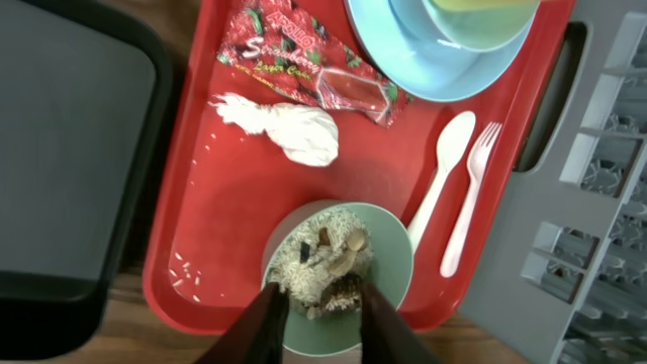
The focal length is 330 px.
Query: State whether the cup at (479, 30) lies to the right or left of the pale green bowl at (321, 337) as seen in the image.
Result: right
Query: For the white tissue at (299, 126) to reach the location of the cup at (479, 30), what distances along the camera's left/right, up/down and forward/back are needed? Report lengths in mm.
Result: right by 129 millimetres, up by 75 millimetres and forward by 26 millimetres
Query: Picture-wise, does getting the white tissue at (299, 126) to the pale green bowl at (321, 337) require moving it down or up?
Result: down
